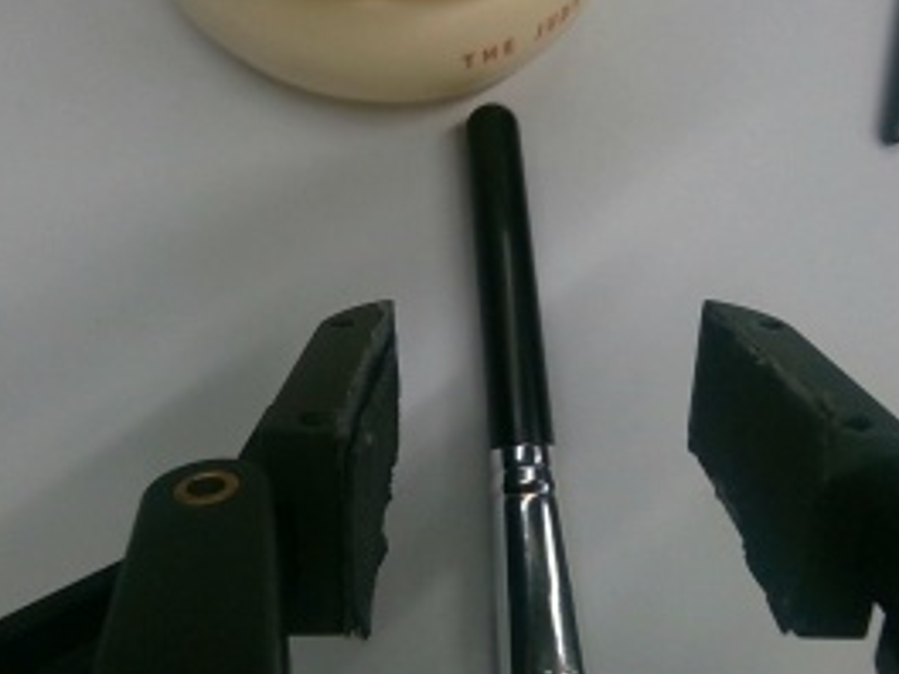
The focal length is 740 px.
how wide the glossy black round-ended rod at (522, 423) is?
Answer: I'd put it at 1.1cm.
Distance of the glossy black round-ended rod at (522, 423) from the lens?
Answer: It's 13.8cm away.
